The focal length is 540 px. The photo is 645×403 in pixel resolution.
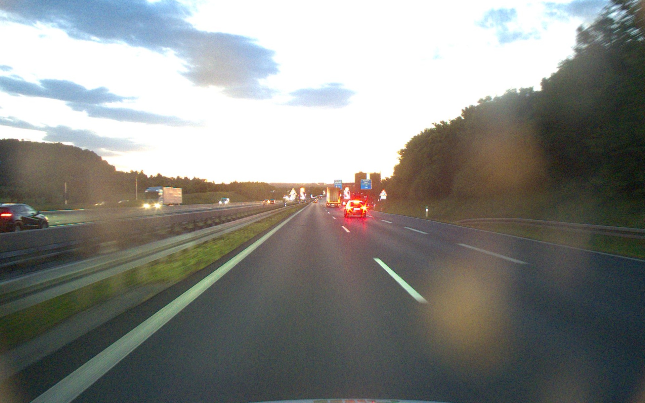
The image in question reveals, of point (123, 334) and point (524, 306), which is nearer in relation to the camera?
point (123, 334)

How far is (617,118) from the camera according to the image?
26612 mm

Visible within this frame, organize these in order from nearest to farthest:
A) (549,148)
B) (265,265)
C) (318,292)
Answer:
(318,292)
(265,265)
(549,148)

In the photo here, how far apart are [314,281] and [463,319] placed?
379 cm

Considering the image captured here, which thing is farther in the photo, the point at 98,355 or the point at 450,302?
the point at 450,302

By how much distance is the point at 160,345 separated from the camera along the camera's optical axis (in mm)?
5691

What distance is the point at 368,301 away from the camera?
8.17m

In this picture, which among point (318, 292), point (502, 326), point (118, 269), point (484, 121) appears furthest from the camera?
point (484, 121)

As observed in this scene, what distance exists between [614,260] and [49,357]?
13.9 m

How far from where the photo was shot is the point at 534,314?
7339 millimetres

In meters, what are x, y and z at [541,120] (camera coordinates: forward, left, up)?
(31.41, -12.38, 4.31)

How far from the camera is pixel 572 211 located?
2870 centimetres

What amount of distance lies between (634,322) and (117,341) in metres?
6.30

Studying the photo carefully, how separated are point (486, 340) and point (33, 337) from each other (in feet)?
16.5

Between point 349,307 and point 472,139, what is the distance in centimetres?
6119

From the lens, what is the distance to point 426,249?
1712 cm

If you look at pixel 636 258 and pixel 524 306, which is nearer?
pixel 524 306

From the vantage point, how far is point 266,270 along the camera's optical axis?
465 inches

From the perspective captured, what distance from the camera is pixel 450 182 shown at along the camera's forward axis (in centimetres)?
6495

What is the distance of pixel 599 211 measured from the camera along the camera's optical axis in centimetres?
2695

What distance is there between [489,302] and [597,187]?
24.0 metres

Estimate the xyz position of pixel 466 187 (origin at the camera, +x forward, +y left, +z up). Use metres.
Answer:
(52.05, -13.34, 0.97)

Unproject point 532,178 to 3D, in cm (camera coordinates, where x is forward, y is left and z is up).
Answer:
(4048, -1525, 138)
